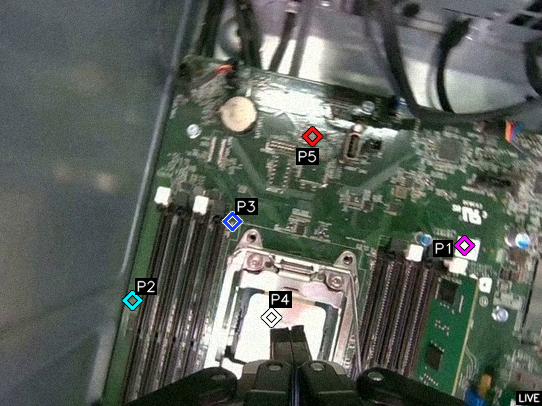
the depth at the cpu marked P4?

0.183 meters

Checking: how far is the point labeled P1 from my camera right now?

0.192 meters

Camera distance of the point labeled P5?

0.193 meters

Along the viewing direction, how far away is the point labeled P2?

0.190 meters

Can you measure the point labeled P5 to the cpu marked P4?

0.104 meters

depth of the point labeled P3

0.192 meters

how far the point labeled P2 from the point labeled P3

0.072 meters

